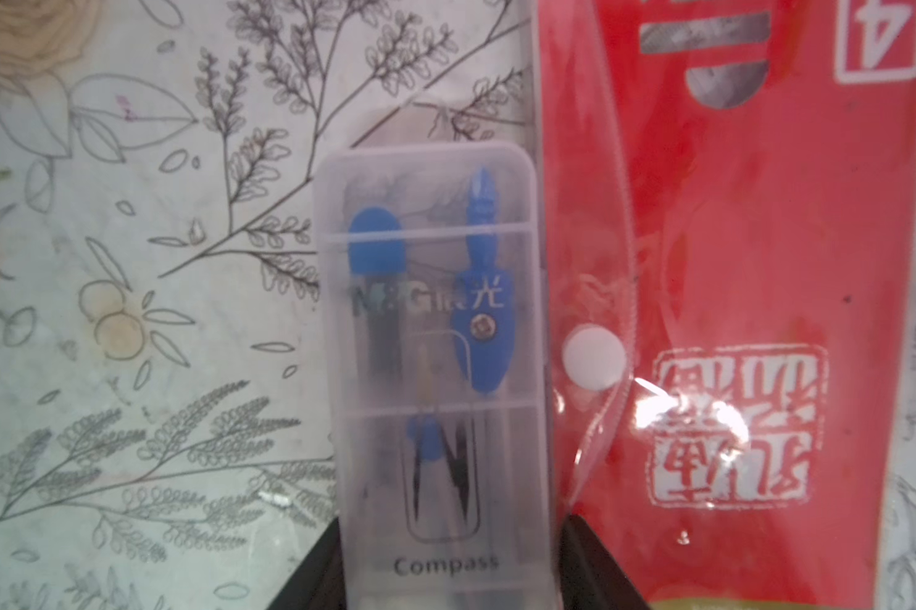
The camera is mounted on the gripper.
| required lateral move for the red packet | right |
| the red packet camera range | 8.2 cm |
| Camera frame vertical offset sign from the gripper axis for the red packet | up |
